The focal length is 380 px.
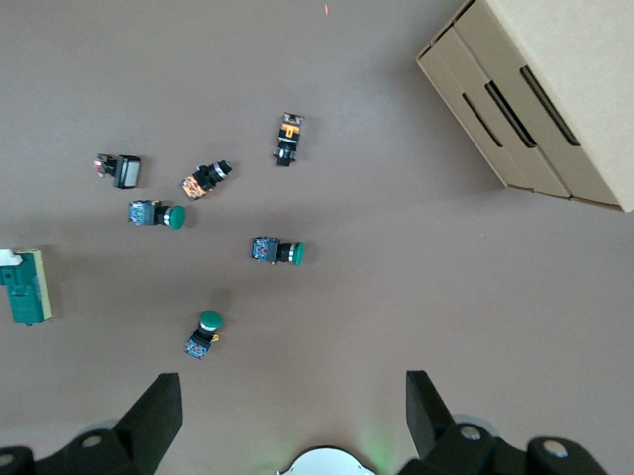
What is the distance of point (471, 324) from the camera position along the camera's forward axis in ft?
2.126

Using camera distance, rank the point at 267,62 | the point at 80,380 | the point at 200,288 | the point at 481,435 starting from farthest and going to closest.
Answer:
the point at 80,380 > the point at 200,288 > the point at 267,62 > the point at 481,435

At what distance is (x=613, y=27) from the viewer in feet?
1.042

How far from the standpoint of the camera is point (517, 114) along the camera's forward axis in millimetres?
403

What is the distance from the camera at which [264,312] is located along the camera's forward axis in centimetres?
65.3

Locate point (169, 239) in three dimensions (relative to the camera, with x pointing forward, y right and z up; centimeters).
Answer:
(62.8, -24.5, -0.1)

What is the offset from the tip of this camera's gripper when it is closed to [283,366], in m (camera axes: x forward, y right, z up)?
(0.512, -0.052, -0.166)

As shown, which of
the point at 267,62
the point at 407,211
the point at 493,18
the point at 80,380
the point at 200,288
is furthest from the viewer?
the point at 80,380

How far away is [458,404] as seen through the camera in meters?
0.683

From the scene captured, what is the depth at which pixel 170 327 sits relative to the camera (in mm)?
664

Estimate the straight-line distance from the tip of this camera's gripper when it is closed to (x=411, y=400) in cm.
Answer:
5.0

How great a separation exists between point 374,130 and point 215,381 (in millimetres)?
512

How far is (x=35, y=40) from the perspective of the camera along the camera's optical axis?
564mm

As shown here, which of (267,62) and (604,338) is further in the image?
(604,338)

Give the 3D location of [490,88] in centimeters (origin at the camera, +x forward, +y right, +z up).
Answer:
(41.2, 18.6, 16.3)

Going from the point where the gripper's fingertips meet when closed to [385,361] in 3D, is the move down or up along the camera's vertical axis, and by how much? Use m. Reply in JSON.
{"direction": "down", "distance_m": 0.154}

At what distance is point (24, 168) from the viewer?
60.8 cm

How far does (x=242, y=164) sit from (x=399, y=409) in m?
0.508

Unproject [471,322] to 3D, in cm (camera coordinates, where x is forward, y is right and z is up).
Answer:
(64.7, 25.7, -14.1)

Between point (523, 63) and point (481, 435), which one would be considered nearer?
point (481, 435)

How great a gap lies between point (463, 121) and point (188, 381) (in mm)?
633

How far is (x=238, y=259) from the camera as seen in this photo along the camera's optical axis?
63.3cm

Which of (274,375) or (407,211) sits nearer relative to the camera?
(407,211)

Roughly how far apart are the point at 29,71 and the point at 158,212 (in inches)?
11.20

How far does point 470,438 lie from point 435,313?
57.1 cm

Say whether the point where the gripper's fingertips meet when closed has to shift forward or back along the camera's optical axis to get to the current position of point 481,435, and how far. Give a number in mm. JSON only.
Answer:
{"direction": "back", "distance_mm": 62}

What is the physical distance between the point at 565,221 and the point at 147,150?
668 millimetres
